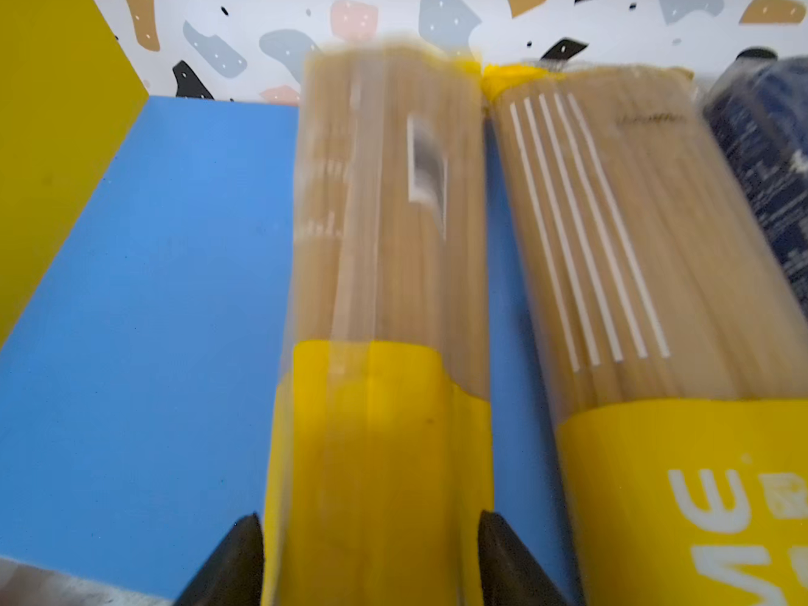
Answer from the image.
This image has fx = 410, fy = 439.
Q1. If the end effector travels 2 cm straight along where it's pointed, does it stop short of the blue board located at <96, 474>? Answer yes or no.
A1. Yes

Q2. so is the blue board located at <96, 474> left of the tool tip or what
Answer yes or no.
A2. Yes

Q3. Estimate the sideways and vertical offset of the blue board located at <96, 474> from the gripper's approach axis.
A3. Left 9.3 cm, down 2.1 cm

